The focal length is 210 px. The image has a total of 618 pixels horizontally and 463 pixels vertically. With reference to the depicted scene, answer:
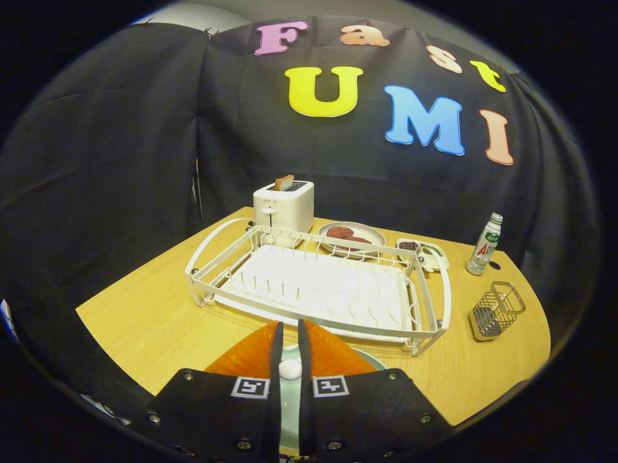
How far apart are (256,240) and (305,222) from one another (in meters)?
0.155

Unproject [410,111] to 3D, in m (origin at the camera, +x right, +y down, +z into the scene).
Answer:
(0.422, -0.563, 0.649)

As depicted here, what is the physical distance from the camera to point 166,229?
2.654 feet

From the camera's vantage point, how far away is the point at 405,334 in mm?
237

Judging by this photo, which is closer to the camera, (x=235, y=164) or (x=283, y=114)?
(x=283, y=114)

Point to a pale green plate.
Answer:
(371, 358)

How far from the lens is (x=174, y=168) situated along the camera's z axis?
2.514ft

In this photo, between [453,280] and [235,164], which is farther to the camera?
[235,164]

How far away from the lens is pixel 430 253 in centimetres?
56.2

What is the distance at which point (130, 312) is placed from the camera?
0.275 m

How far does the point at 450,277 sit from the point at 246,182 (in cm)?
89.0

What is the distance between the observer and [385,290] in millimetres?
410

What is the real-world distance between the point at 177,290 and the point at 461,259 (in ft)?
2.684

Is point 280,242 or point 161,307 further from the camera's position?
point 280,242

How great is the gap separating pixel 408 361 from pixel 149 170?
41.25 inches

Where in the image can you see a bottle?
(485, 245)

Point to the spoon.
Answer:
(290, 369)

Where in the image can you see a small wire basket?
[496, 312]

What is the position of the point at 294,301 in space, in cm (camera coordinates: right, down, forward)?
(-2.6, 15.4, 38.1)

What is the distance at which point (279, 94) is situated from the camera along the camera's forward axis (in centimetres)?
71.1

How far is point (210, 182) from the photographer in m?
0.934

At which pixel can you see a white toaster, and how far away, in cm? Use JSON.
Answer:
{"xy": [283, 204], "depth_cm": 50.3}

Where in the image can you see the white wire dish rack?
(320, 289)
